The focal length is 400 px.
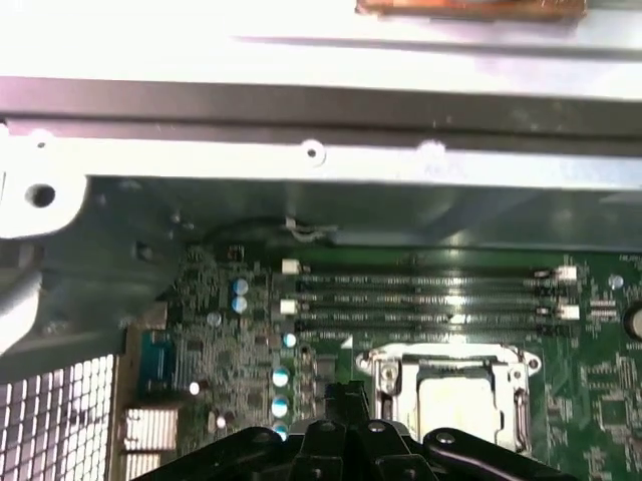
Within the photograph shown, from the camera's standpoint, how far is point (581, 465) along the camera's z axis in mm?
214

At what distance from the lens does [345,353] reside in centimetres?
21.7

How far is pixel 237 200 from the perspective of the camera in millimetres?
141

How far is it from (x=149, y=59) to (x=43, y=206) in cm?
21.5

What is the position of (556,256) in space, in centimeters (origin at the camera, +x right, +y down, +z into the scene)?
(13.8, 0.6, 22.9)

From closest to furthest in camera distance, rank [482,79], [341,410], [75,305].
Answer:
[75,305] → [341,410] → [482,79]

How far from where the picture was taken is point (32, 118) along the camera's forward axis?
0.239ft

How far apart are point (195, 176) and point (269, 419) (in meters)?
0.17

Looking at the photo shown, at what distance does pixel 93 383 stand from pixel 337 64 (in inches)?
8.79

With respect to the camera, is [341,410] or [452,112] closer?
[452,112]

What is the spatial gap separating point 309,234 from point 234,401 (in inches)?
3.84

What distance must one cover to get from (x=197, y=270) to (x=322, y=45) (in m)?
0.17

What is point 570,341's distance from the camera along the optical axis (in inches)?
8.80

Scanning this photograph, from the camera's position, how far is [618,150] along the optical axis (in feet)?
0.26

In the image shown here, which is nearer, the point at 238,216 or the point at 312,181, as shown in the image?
the point at 312,181

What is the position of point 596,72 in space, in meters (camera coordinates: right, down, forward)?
(0.186, -0.117, 0.265)

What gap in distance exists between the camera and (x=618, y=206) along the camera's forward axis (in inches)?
5.35

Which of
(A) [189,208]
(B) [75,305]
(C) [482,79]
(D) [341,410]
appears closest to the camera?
(B) [75,305]

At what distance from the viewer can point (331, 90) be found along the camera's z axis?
76 mm

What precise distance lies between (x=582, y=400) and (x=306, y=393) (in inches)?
6.05

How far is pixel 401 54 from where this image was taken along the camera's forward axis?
0.854ft

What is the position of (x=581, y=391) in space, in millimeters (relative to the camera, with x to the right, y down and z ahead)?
(146, 81, 220)

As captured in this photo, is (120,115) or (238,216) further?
(238,216)
